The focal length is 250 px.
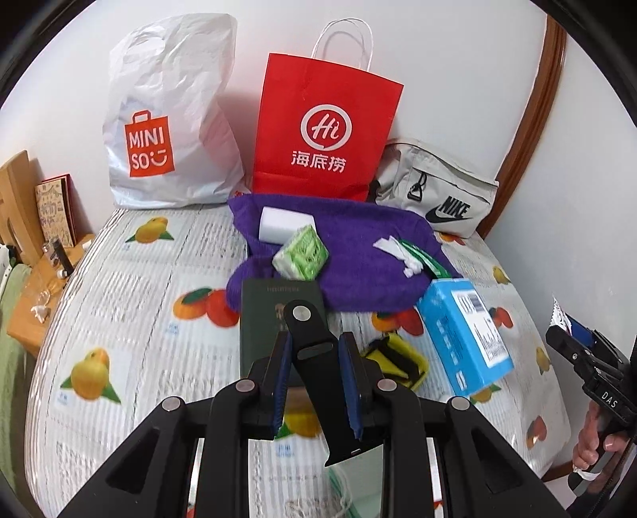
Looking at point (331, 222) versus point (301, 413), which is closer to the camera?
point (301, 413)

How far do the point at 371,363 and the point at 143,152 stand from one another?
38.2 centimetres

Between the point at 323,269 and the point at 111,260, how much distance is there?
319 mm

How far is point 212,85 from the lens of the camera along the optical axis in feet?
0.76

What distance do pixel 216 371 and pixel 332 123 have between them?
39.3 centimetres

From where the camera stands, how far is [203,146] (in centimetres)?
28.4

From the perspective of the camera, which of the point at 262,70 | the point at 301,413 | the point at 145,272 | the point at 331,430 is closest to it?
the point at 331,430

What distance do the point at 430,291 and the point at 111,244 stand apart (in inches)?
19.00

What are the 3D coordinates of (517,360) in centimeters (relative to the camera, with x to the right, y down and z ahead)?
(36.8, 15.1, 30.9)

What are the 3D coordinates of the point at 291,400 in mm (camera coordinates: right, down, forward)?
(-18, 96, 172)

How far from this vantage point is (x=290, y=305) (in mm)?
140

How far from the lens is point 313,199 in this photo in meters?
0.41

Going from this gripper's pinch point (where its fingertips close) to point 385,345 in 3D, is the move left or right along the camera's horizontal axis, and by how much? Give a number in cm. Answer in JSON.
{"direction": "right", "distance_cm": 8.1}

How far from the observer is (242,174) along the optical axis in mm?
411

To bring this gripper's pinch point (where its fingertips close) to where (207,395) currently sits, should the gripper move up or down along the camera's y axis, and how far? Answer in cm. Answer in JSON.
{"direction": "down", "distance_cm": 7.9}

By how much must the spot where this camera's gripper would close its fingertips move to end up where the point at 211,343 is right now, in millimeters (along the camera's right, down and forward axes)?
(-109, 36, 107)

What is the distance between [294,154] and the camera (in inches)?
15.24

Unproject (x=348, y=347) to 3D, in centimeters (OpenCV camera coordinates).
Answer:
(1.5, 3.1, 10.5)

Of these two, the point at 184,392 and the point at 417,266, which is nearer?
the point at 184,392

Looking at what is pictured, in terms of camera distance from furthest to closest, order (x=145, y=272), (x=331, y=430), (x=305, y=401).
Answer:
1. (x=145, y=272)
2. (x=305, y=401)
3. (x=331, y=430)

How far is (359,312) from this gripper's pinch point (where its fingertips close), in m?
0.19

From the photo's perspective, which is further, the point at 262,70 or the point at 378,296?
the point at 262,70

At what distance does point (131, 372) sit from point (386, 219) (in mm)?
484

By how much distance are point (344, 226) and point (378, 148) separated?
0.16 meters

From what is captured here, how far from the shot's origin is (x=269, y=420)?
0.07 m

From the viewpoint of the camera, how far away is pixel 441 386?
0.26 meters

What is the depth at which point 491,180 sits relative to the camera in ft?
1.53
